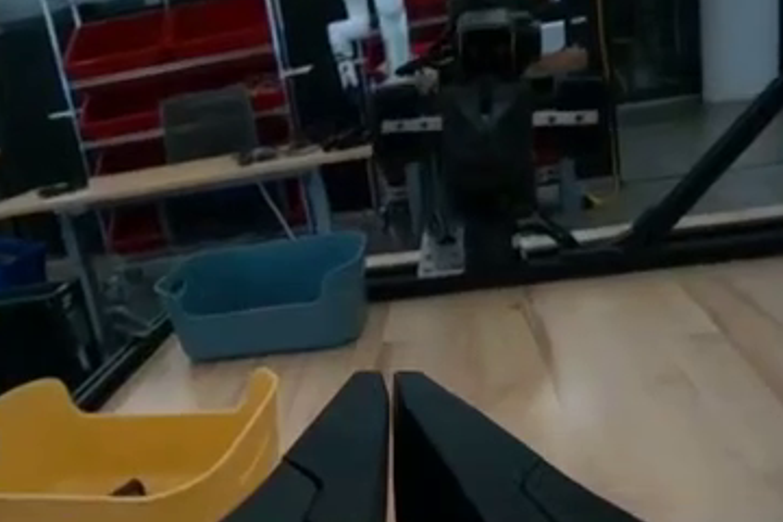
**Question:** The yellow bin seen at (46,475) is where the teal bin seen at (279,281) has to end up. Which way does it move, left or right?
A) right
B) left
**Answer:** B) left

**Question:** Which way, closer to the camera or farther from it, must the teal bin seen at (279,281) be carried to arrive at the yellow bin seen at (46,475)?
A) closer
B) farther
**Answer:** A) closer

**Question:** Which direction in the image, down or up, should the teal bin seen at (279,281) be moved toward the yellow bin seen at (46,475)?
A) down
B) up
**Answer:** A) down

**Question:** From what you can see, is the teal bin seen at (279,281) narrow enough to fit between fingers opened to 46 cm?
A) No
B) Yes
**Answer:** B) Yes

